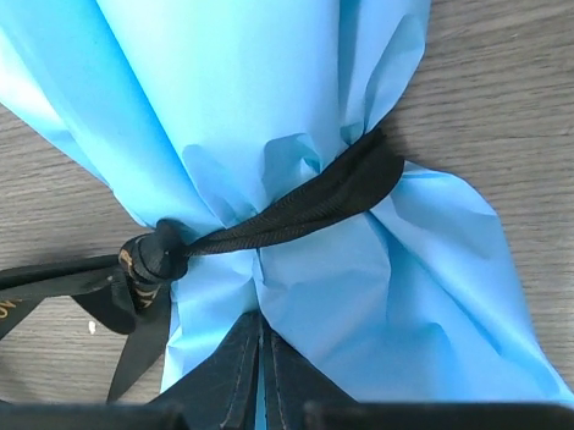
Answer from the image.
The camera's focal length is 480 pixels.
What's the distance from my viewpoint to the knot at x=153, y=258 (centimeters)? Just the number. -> 11.8
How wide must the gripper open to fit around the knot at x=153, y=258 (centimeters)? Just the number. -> 1.6
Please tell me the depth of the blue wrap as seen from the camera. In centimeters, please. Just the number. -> 10.9
